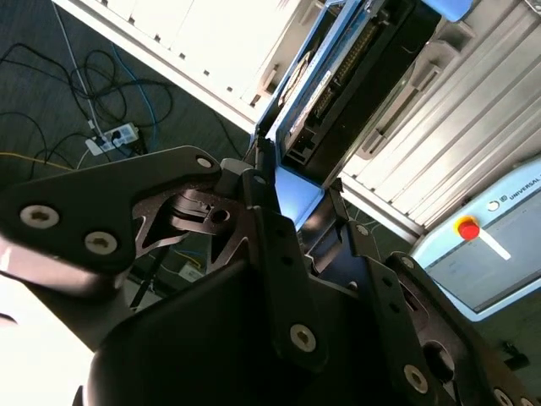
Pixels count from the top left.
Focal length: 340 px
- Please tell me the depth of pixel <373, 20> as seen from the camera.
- The camera is separated from pixel <373, 20> by 12.1 centimeters.
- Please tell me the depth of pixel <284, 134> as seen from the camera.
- The camera is separated from pixel <284, 134> by 15.3 centimeters.
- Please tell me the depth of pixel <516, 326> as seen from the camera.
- The camera is separated from pixel <516, 326> by 177.5 centimeters.
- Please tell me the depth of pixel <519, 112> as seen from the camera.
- The camera is separated from pixel <519, 112> by 47.5 centimeters.
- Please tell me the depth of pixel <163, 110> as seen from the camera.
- The camera is separated from pixel <163, 110> by 132.4 centimeters.
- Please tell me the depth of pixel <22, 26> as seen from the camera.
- The camera is separated from pixel <22, 26> by 120.2 centimeters.
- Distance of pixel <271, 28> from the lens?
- From the lens, pixel <271, 28> is about 44.2 centimeters away.
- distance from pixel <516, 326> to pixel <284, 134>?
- Between pixel <516, 326> and pixel <284, 134>, the distance is 220.7 centimeters.
